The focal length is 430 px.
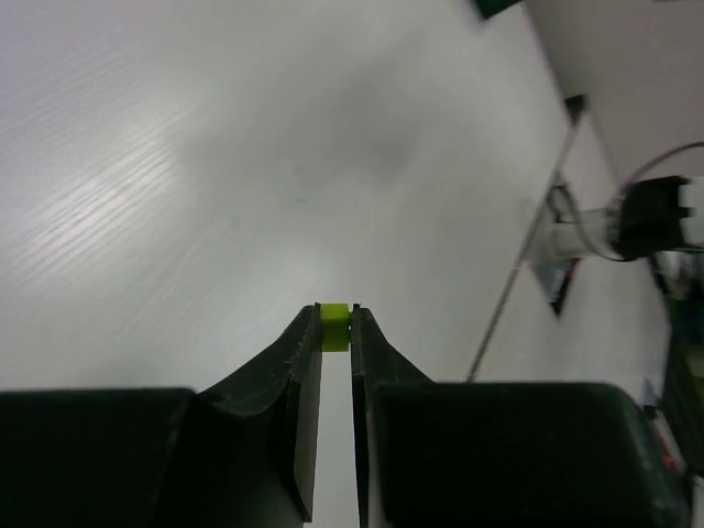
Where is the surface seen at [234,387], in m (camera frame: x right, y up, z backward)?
(-0.023, -0.023, -0.080)

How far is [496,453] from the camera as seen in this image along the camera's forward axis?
0.030 meters

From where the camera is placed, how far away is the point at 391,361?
0.311 feet

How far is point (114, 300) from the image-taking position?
23.8 cm

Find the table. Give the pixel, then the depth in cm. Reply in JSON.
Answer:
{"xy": [199, 165], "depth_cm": 27.9}

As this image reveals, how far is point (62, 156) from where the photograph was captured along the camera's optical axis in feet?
0.746

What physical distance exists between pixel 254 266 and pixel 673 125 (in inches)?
31.14

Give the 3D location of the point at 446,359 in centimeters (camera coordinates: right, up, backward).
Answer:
(9.1, -9.6, -43.7)

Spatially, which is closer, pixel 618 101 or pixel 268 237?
pixel 268 237

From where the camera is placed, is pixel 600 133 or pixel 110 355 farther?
pixel 600 133

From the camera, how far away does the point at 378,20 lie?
41.4 centimetres

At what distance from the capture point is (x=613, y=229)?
1.805ft

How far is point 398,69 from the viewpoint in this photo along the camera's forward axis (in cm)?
42.9

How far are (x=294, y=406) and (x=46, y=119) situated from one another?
9.12 inches

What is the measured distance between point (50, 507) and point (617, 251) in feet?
2.092

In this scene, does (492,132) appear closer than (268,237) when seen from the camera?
No

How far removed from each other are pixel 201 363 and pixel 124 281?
0.223ft

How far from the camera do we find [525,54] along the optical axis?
25.02 inches
